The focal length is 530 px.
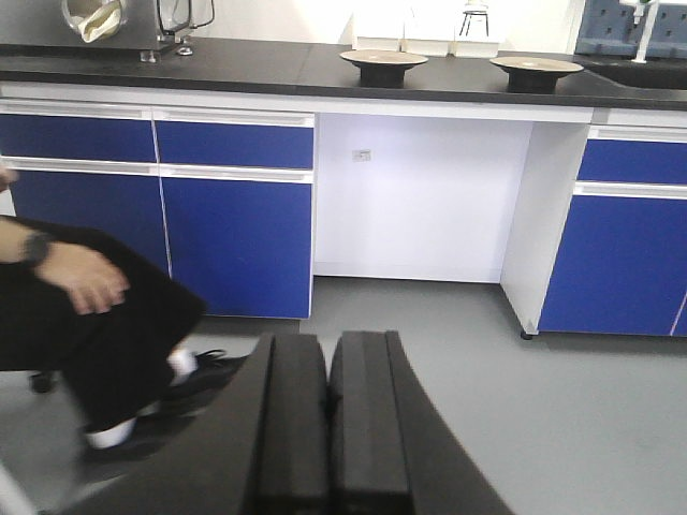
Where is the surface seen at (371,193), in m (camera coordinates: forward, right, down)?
(1.755, 0.136, -0.135)

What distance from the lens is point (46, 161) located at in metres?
1.35

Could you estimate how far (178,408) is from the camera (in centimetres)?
117.9

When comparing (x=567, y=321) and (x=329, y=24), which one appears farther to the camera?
(x=329, y=24)

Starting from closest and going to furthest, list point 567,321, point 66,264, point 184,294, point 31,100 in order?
point 66,264, point 184,294, point 31,100, point 567,321

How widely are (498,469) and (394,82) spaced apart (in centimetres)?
92.9

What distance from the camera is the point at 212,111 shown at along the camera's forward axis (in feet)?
4.22

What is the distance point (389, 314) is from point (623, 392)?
678 millimetres

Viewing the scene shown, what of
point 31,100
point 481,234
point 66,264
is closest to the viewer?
point 66,264

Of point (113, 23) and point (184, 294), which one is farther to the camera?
point (113, 23)

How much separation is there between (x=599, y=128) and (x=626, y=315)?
0.57 m

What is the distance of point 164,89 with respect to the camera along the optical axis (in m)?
1.25

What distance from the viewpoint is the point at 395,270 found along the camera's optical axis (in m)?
1.88

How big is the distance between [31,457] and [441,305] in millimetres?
1218

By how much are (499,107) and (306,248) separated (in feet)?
1.99

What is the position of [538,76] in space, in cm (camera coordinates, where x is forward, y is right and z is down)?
(126.7, 49.2, -37.5)

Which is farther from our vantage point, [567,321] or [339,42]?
[339,42]

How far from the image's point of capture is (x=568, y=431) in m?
1.30

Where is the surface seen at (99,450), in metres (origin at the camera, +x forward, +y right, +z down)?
(1.093, -0.473, 0.441)

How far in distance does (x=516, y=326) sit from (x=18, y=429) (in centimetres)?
138.5

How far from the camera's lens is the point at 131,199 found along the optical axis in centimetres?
139.0

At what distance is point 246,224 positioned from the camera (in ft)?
4.66

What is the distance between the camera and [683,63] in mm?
1770
